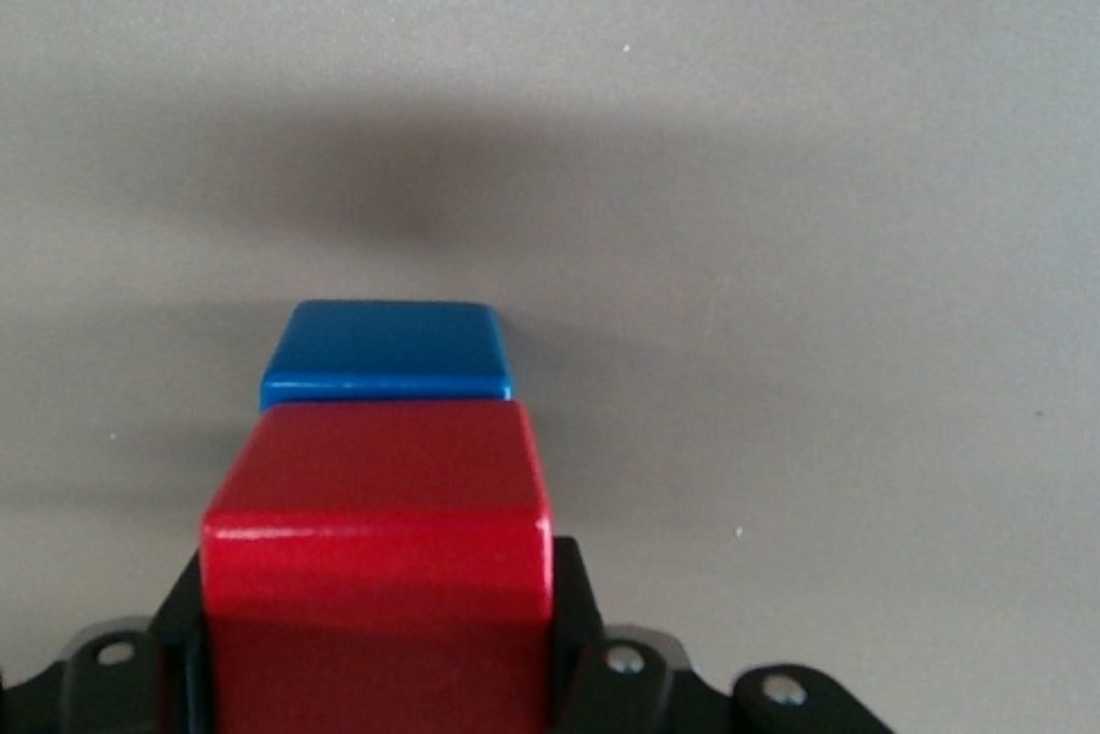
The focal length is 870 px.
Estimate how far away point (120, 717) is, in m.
0.103
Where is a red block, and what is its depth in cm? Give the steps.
Position in the image: (376, 530)
Edges: (205, 600), (550, 600)
Size in the image = 550 − 205 = 345 px
True size ≈ 4.8 cm
Distance from the camera = focal length × true size ÷ size in the image = 870 × 4.8 ÷ 345 = 12.1 cm
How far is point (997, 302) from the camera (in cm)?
22.1
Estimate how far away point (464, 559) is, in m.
0.119
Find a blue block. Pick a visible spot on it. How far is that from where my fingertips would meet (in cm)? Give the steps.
Where the fingertips would meet: pixel (398, 579), depth ≈ 16.4 cm
Blue block: pixel (347, 350), depth ≈ 18.3 cm
Ahead = object depth − fingertip depth = 18.3 − 16.4 = 1.9 cm
Right of the fingertips ≈ -1.2 cm
Down from the fingertips ≈ -4.1 cm
Distance = √(ahead² + right² + down²) = √(1.9² + (-1.2)² + (-4.1)²) = 4.7 cm
